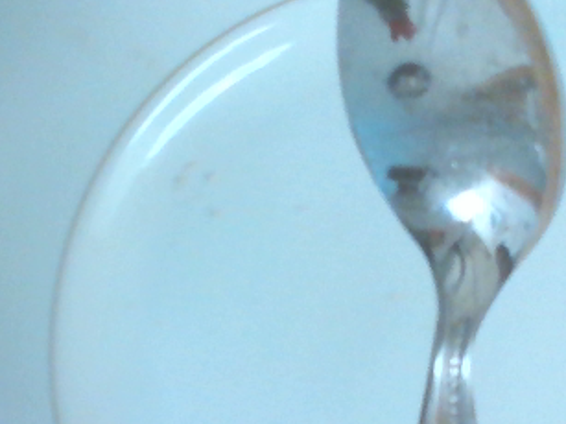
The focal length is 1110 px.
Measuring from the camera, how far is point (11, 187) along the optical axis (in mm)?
233

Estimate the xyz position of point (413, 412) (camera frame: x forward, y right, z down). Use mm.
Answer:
(230, 27, 41)

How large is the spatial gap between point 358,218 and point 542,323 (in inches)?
1.73

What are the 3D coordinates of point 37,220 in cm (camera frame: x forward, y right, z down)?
(23.2, -5.1, 0.2)

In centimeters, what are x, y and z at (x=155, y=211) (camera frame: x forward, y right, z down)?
(23.6, -2.7, 0.0)

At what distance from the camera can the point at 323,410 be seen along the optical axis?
230mm

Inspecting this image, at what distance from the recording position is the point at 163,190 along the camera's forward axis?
9.34 inches

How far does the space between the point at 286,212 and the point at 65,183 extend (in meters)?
0.047

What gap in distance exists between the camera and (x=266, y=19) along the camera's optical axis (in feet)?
0.801

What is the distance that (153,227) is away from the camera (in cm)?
23.5

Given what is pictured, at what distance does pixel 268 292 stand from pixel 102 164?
4.4cm

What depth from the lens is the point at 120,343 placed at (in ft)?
0.754

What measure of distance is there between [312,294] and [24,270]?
2.38 inches

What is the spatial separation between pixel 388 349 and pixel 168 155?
6.2 cm

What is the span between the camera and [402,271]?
23.7cm

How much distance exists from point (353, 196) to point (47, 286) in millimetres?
67

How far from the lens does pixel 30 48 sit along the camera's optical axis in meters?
0.238

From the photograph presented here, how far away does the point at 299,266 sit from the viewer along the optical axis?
235 millimetres
